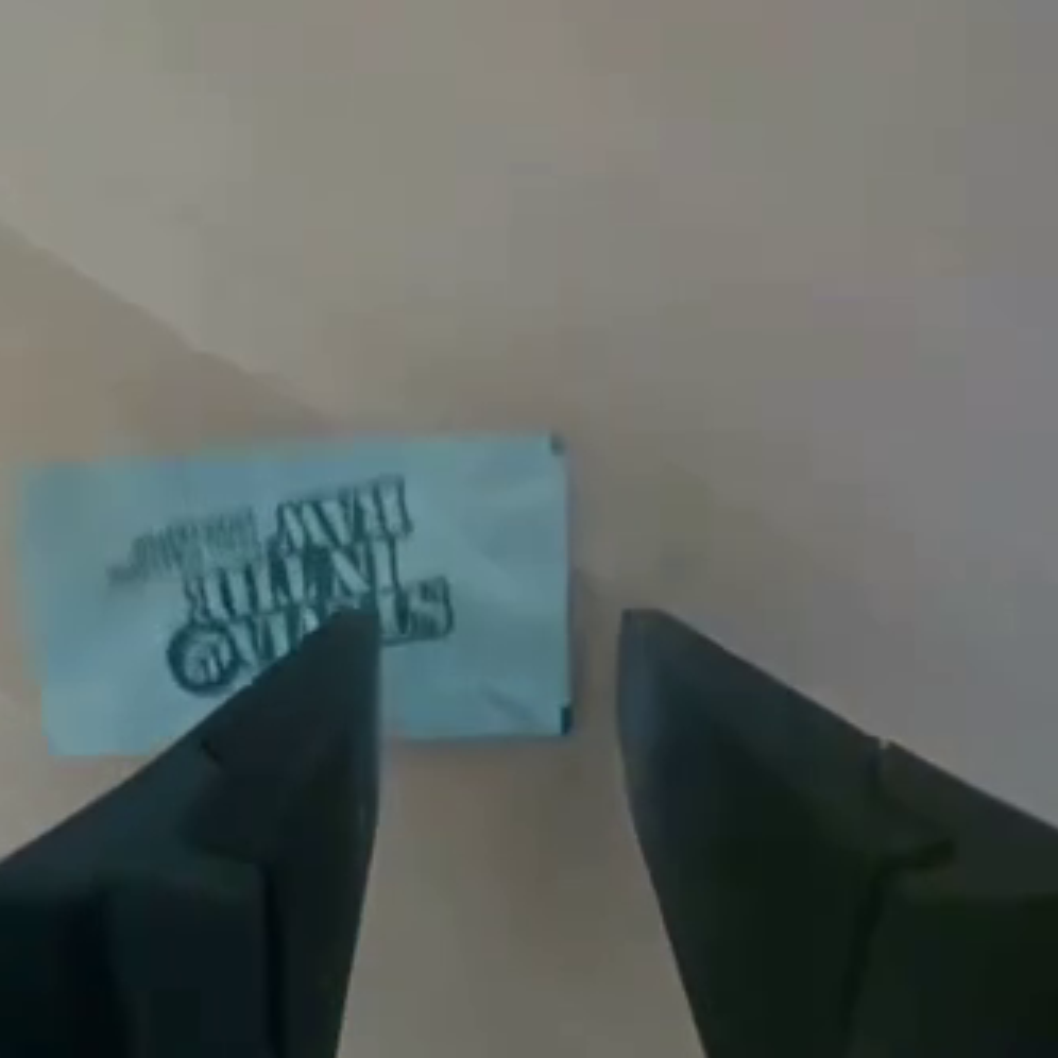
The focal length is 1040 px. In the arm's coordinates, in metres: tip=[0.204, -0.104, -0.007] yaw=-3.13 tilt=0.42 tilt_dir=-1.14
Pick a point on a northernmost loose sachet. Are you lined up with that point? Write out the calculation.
Northernmost loose sachet: at (301, 594)
Spot straight below the gripper: (508, 655)
Gap right in the image ≈ -0.024 m
Gap up in the image ≈ 0.007 m
Image right, in the arm's axes = (cos(yaw), sin(yaw)) = (cos(-3.13), sin(-3.13)) = (-1.000, -0.012)
Image up, in the arm's axes = (-sin(yaw), cos(yaw)) = (0.012, -1.000)
Move = gap right × image right + gap up × image up = -0.024 × (-1.000, -0.012) + 0.007 × (0.012, -1.000) = (0.024, -0.007) m
New position = tip + move = (0.204, -0.104) + (0.024, -0.007) = (0.228, -0.111) m
Length of the move = √(0.024² + (-0.007)²) = 0.025 m
Lined up (within 0.02 m)? 0.025 ≥ 0.02, so no
